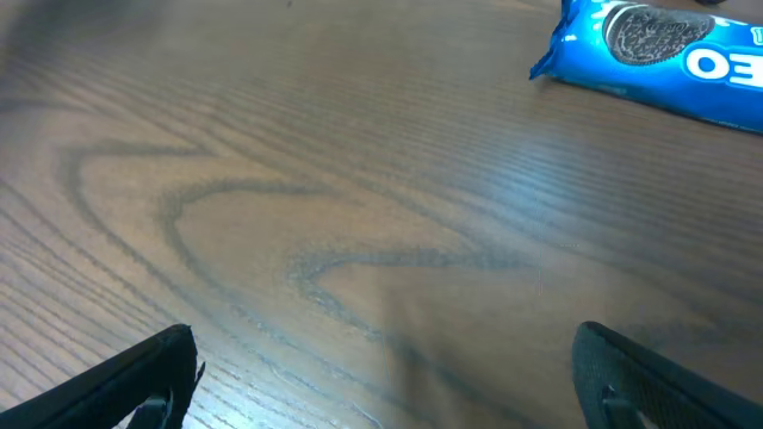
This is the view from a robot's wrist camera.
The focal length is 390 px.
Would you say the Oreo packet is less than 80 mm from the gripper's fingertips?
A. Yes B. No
B
